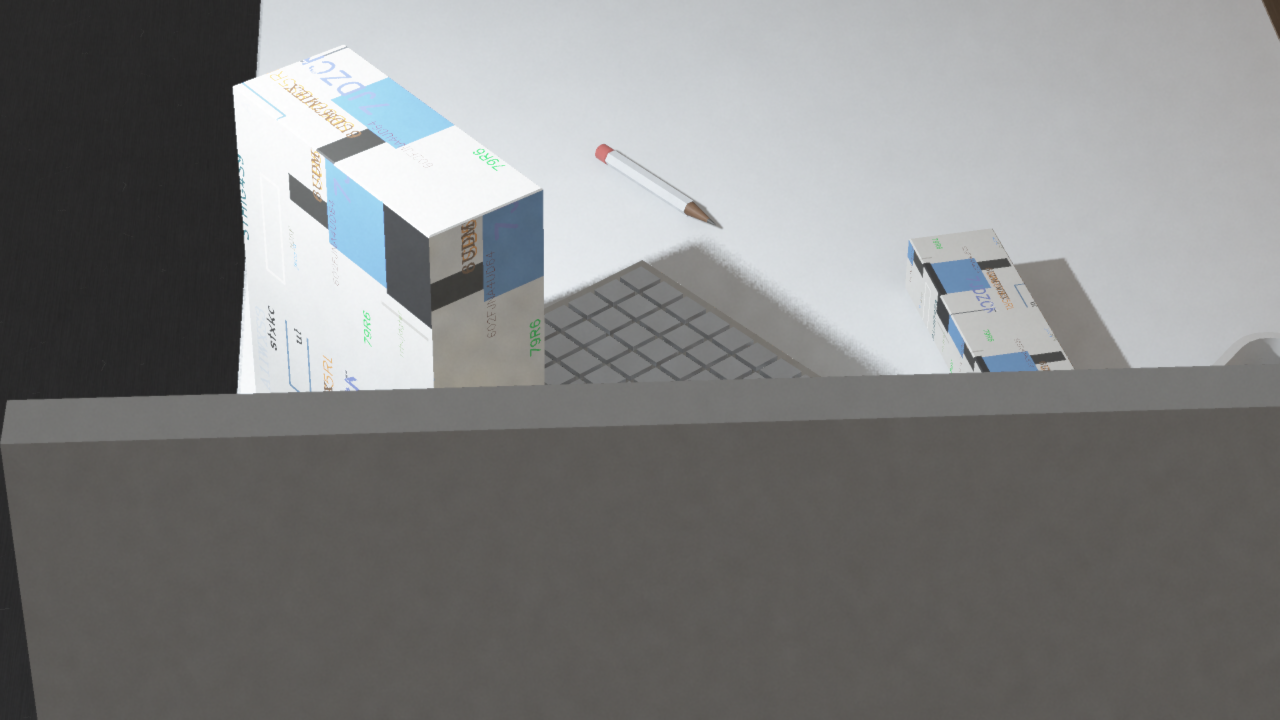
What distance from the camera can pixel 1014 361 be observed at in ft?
5.556

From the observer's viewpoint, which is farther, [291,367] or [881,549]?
[291,367]

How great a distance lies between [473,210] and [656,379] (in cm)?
24.5

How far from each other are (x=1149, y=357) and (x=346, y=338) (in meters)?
0.461

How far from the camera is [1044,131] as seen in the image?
1940mm

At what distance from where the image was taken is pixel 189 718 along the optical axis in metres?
0.946

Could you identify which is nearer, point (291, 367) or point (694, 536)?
point (694, 536)

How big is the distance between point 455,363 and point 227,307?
178.7 centimetres

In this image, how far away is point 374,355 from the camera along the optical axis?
1.563m

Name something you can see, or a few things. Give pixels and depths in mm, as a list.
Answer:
- box (382, 239): 1511 mm

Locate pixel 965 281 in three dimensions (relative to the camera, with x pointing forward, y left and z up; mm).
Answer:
(1752, -179, 43)

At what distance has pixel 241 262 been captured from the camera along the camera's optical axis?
3.346 m

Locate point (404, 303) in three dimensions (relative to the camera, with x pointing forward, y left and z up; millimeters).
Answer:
(1517, 112, 27)

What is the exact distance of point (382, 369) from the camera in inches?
61.47

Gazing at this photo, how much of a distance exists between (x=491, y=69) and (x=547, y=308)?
27.8 centimetres

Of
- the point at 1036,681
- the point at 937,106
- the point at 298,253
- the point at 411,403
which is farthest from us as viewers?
the point at 937,106

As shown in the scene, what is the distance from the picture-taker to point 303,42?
2013 mm

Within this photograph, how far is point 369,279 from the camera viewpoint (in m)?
1.537
